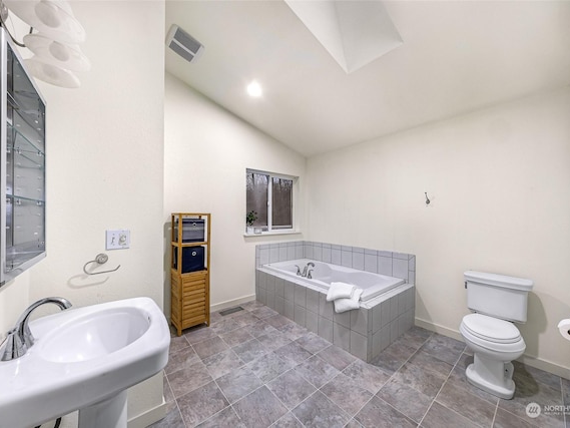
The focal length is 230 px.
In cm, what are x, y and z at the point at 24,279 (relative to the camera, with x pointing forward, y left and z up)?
(101, 121, -30)

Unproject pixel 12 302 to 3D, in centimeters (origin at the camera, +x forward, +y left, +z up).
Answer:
(88, 111, -36)

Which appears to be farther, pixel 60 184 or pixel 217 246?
pixel 217 246

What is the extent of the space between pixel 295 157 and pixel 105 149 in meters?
2.89

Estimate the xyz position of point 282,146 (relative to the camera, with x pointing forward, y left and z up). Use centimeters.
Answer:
(365, 4, 109)

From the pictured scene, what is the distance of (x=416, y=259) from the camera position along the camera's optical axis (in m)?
2.64

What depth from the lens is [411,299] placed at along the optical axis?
2.57 metres

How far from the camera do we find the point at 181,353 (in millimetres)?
2030

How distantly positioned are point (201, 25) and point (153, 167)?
1.45 meters

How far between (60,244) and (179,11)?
199 cm

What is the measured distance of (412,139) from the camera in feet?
8.75

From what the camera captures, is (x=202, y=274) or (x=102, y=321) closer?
(x=102, y=321)

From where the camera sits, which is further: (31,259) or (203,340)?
(203,340)

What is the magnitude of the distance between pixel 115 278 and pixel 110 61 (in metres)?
1.24

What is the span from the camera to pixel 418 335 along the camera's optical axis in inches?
95.8

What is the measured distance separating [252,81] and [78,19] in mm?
1507

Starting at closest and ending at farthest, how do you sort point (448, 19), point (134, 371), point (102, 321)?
point (134, 371) < point (102, 321) < point (448, 19)

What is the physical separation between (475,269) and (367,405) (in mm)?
1636

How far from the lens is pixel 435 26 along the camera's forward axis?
1.62 metres

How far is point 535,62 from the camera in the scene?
1.72 meters

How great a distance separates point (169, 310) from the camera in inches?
100.0

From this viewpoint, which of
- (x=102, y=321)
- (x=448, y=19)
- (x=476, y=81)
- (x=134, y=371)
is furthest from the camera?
(x=476, y=81)

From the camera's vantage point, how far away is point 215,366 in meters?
1.87
